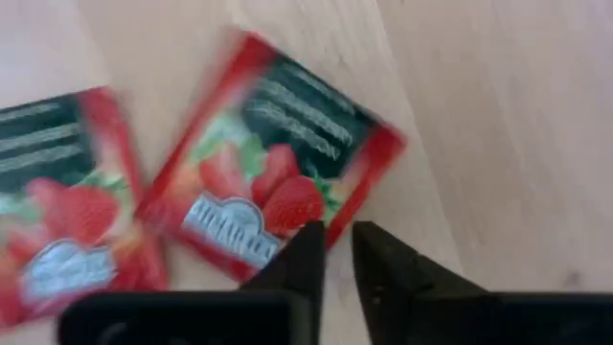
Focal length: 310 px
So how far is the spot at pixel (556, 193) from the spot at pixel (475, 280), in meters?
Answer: 0.045 m
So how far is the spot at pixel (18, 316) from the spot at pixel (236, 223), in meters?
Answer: 0.092 m
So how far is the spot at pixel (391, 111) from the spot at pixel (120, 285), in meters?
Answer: 0.121 m
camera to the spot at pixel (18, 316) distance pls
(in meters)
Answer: 0.117 m
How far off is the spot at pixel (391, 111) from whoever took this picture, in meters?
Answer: 0.114 m
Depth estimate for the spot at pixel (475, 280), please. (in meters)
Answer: 0.120 m
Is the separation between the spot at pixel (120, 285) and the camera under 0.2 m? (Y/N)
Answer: Y
